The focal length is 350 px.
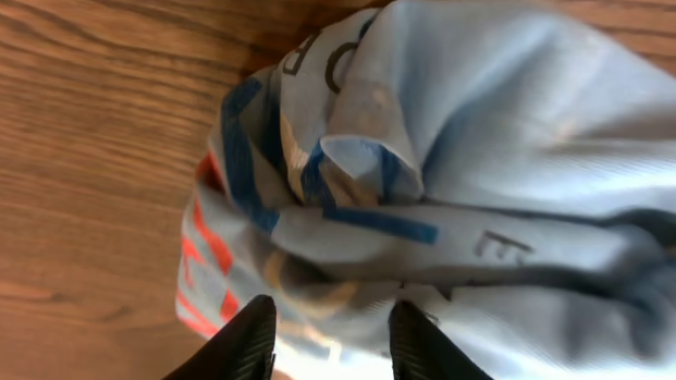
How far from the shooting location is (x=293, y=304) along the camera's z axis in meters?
0.10

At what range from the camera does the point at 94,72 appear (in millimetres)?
122

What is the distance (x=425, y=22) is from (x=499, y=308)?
7.7 cm

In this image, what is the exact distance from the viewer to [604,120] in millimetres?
87

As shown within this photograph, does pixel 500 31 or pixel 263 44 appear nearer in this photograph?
pixel 500 31

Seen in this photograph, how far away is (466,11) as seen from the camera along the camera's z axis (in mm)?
89

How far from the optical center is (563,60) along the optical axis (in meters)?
0.09

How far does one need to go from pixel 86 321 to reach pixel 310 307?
0.19 m

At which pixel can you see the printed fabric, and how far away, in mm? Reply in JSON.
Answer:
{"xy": [443, 156], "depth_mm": 97}

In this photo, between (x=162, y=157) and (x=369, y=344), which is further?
(x=162, y=157)

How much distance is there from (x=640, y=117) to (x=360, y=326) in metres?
0.09

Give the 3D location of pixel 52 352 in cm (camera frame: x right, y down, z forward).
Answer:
(-19.5, 11.2, 23.8)

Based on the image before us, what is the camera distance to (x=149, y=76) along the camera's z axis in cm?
12.2

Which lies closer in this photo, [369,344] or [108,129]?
[369,344]

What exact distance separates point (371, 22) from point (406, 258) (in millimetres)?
65

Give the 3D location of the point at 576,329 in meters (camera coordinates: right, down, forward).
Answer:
(0.060, 0.035, 0.088)

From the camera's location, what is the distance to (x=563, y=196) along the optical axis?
0.300ft

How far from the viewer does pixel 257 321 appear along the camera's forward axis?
77 millimetres
